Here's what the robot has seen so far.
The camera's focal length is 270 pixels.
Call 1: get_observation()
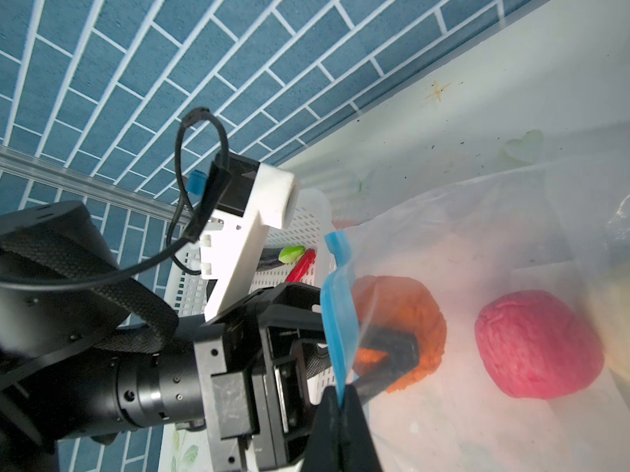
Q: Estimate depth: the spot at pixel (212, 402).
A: Approximately 11.6 centimetres
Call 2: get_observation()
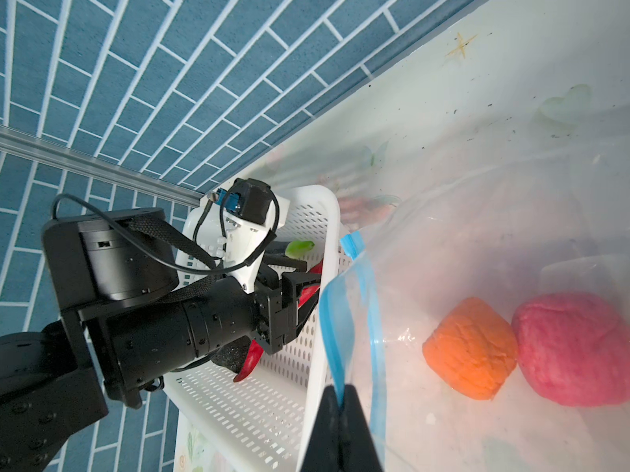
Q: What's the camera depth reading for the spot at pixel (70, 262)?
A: Approximately 17.7 centimetres
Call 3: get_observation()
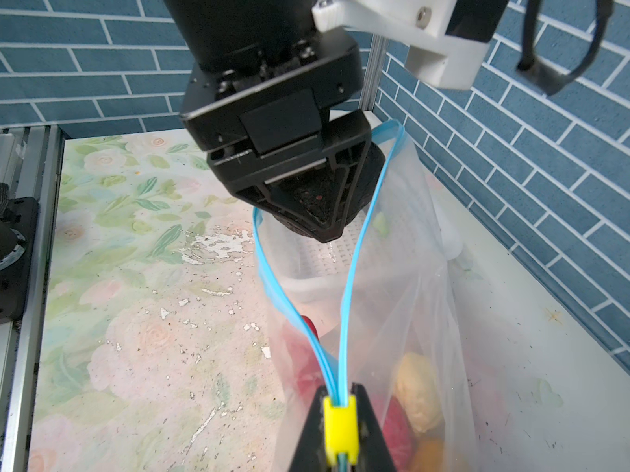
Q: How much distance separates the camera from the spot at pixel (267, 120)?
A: Approximately 9.3 centimetres
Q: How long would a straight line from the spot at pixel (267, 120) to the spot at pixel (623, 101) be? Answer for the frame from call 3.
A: Approximately 50.6 centimetres
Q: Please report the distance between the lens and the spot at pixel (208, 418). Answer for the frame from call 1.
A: Approximately 11.6 centimetres
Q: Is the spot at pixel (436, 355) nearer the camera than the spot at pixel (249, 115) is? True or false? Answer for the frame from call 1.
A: True
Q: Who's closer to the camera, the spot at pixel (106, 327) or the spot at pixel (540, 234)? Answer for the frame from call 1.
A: The spot at pixel (106, 327)
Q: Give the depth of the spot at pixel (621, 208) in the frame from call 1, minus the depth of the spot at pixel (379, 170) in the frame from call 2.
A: -14.6 centimetres
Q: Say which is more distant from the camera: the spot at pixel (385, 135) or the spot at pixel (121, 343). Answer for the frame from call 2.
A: The spot at pixel (385, 135)
